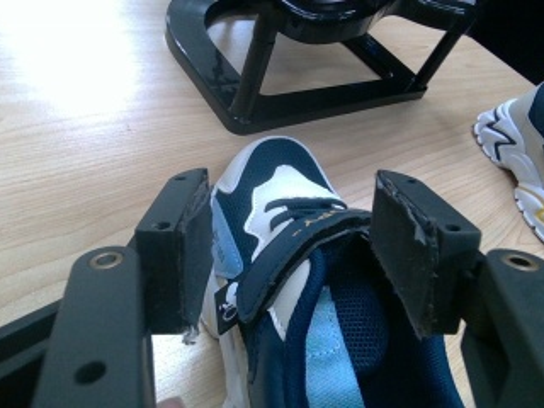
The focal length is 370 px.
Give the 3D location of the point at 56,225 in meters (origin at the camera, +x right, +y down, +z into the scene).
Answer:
(-0.120, 0.012, 0.204)

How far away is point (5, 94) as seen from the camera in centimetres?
25.0

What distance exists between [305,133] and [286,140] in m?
0.10

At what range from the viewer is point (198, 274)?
3.63 inches

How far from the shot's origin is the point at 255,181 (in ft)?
0.68

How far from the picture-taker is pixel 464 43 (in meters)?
0.60

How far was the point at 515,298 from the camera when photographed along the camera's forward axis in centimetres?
6.3

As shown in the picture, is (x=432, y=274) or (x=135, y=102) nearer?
(x=432, y=274)

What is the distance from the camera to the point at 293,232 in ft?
0.44

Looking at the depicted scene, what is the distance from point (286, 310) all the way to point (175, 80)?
255mm

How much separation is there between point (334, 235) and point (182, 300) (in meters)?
0.06

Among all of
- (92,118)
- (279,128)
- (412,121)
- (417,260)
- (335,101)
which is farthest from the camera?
(412,121)

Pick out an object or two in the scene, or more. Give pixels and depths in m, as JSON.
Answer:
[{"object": "black shoe rack", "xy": [289, 84], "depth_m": 0.366}]

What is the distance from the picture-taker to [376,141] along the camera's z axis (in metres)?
0.35

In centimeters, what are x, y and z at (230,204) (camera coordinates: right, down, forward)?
(-2.3, 0.0, 19.9)

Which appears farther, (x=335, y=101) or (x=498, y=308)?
(x=335, y=101)

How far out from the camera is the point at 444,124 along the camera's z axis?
1.347ft

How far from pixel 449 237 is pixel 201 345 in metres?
0.15
